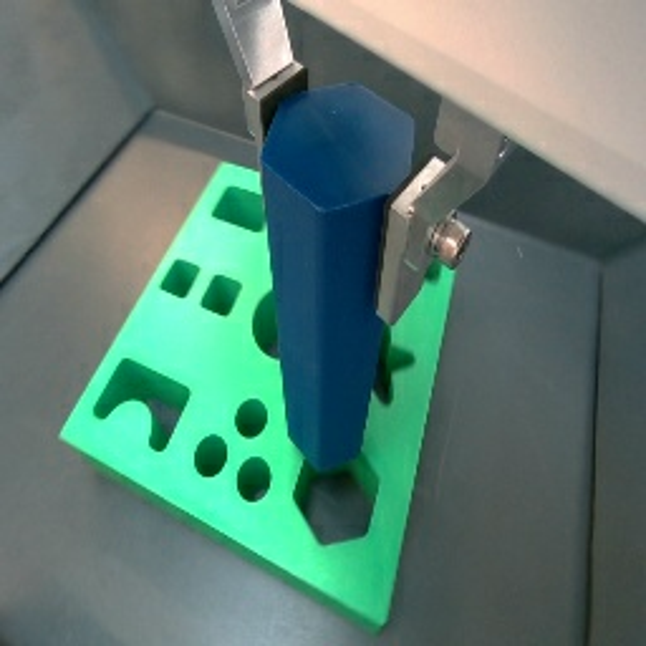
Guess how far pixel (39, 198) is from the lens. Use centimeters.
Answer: Roughly 41.4cm from the viewpoint.
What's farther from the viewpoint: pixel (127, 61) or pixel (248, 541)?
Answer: That's pixel (127, 61).
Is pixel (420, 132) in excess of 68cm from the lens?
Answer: Nope
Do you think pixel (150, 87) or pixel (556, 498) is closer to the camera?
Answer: Looks like pixel (556, 498).
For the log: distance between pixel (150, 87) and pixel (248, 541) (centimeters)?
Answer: It's about 45.0cm.
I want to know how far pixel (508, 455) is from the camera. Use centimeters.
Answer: Close to 29.5cm.
